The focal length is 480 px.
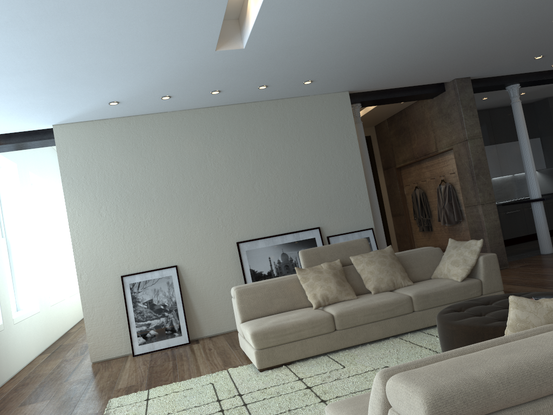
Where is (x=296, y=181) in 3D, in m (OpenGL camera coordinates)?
(0.27, 0.36, -6.65)

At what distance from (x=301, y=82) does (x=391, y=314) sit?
3180mm

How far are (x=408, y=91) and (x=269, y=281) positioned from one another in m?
4.18

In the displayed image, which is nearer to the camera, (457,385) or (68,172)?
(457,385)

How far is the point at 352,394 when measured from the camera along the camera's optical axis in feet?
10.6

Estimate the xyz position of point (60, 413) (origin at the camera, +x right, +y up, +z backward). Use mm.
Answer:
(-1834, -1752, -4072)

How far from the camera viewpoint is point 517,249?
30.0ft

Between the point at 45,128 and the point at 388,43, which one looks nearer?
the point at 388,43

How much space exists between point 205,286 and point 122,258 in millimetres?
1110

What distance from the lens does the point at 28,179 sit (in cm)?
834

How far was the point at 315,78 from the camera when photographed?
6.03m

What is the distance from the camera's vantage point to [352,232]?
6755 millimetres

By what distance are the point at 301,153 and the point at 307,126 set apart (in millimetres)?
395

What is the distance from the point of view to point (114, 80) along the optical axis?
487 centimetres

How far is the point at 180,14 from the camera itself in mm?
3752

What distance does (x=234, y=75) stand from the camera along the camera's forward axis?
5384mm

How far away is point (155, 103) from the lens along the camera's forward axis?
5886mm

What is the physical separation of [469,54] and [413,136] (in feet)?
8.59

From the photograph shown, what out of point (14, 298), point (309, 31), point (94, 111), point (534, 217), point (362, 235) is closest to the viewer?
point (309, 31)

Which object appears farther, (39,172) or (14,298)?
(39,172)

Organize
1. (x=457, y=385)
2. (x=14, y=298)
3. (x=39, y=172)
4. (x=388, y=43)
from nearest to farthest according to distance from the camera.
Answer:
(x=457, y=385) < (x=388, y=43) < (x=14, y=298) < (x=39, y=172)

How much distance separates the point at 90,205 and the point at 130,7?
315 cm

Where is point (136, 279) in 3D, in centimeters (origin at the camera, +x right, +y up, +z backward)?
(-177, -91, -604)
